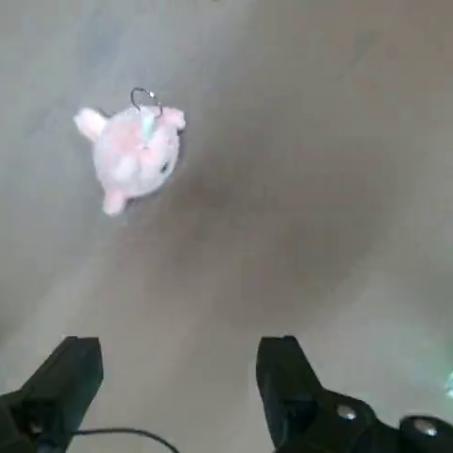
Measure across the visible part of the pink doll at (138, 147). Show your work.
Actual size ≈ 7.1 cm
Edges: (94, 162), (178, 134)
Apparent size = √((178 − 94)² + (162 − 134)²) = 89 px
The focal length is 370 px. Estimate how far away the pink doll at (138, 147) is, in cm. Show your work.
Depth = focal length × actual size / apparent size = 370 × 7.1 / 89 = 29.5 cm
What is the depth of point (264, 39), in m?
0.347
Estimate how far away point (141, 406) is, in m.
0.432
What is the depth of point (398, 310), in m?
0.459
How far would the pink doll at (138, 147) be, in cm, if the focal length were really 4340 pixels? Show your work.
Depth = focal length × actual size / apparent size = 4340 × 7.1 / 89 = 346.2 cm
